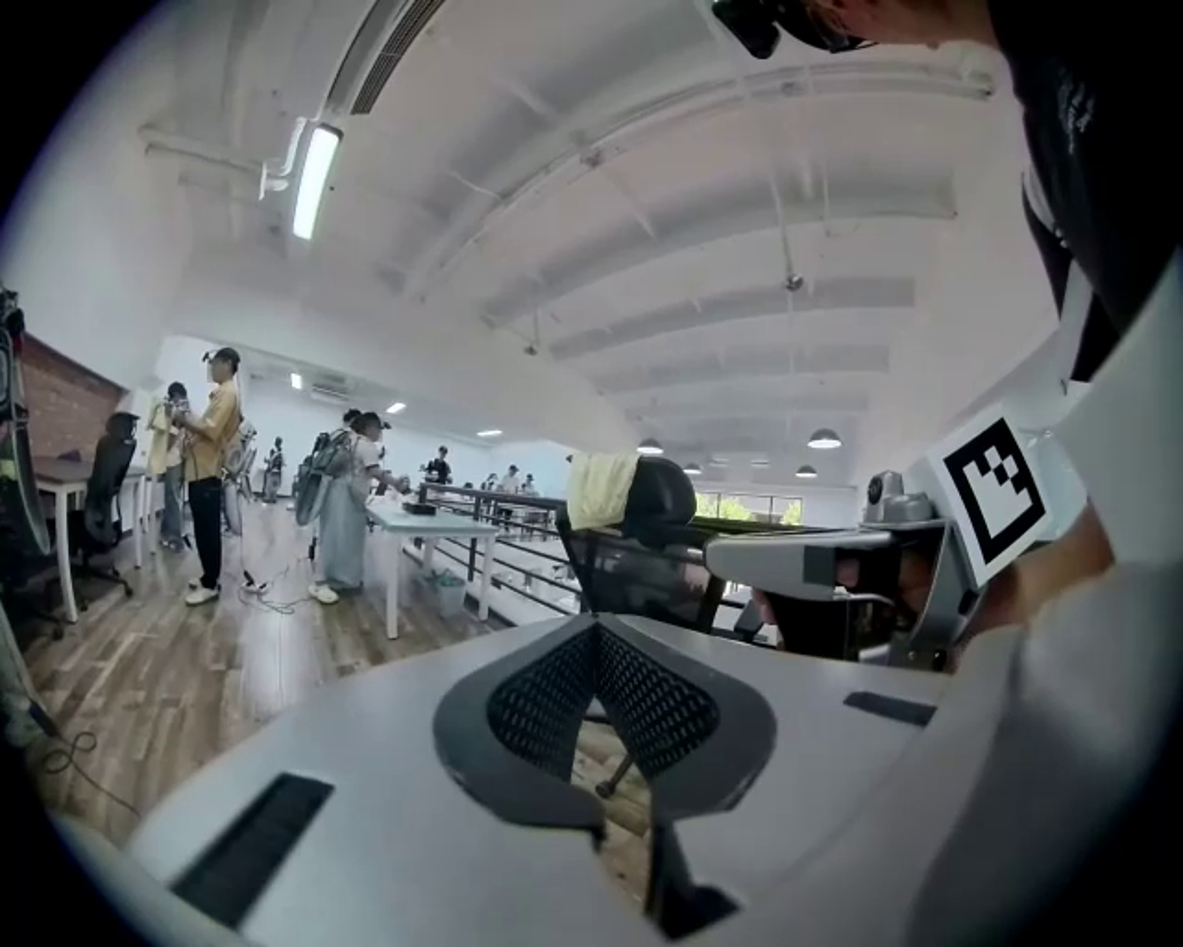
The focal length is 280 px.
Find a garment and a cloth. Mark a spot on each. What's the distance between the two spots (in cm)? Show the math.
Garment: pixel (342, 515), depth ≈ 184.4 cm
Cloth: pixel (601, 478), depth ≈ 53.5 cm
Offset across the image ≈ 208.8 cm
Depth offset = 184.4 − 53.5 = 130.9 cm
Total distance = √(offset across the image² + depth offset²) = √(208.8² + 130.9²) = 246.4 cm
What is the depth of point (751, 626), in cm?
77.1
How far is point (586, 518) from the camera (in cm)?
53.2
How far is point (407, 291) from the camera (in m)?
2.885
